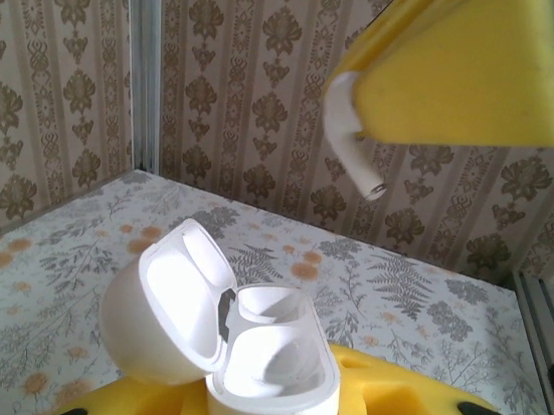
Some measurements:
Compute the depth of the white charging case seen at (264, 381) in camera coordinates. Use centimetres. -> 6.4 centimetres.
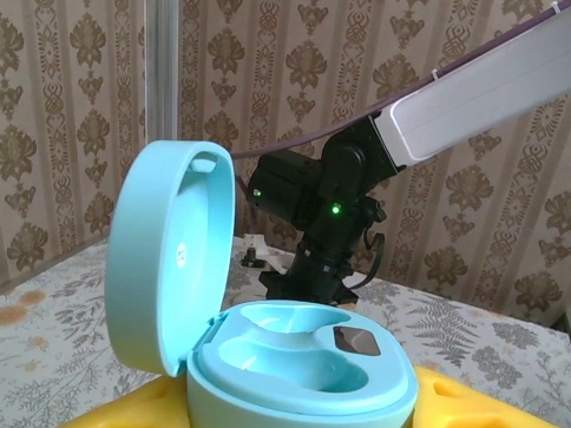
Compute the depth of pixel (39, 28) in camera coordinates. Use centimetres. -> 58.8 centimetres.
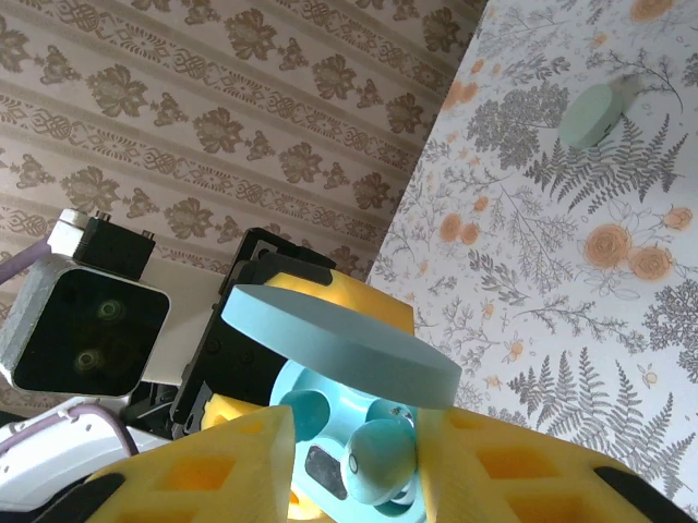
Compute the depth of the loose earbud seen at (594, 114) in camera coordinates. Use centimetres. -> 39.2 centimetres.
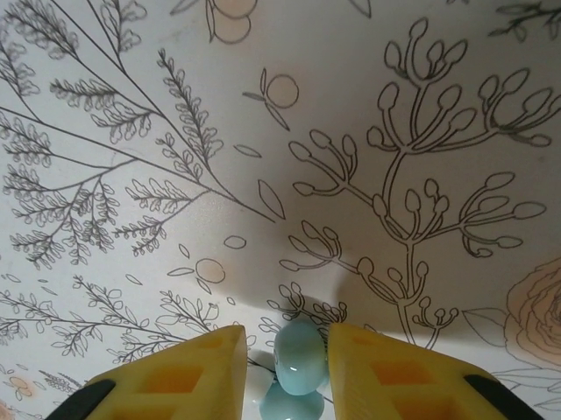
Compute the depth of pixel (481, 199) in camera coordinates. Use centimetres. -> 7.4 centimetres.
